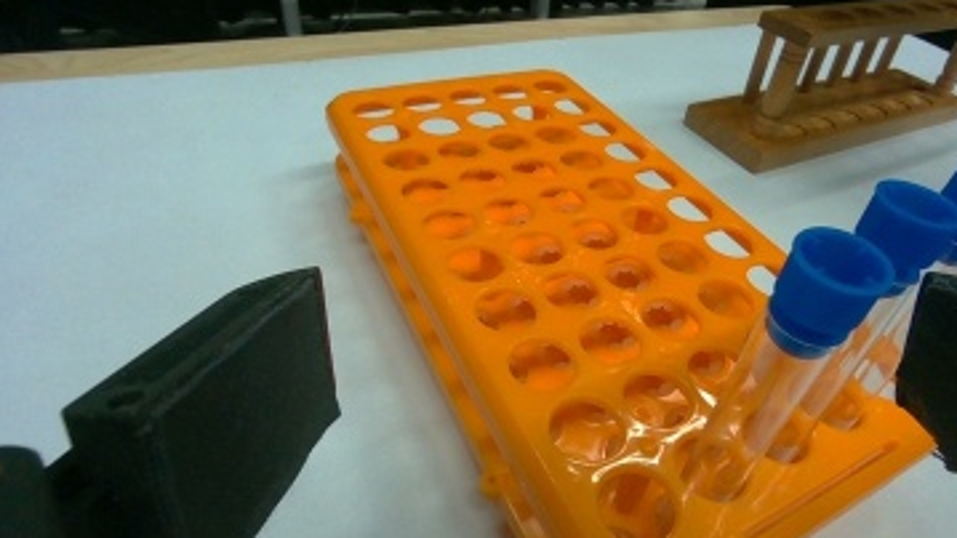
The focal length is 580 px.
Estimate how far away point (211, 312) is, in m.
0.072
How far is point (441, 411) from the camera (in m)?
0.200
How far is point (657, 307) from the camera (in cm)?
18.3
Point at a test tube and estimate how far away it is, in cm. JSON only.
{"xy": [835, 275], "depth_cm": 10.0}
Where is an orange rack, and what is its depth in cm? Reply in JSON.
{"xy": [582, 275], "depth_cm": 18.8}
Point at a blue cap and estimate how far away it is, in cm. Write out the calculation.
Location: (910, 222)
Edges: (874, 192), (940, 258)
Apparent size = √((940 - 874)² + (258 - 192)²) = 93 px
Real size ≈ 1.7 cm
Distance from the camera = focal length · real size / apparent size = 580 · 1.7 / 93 = 10.6 cm
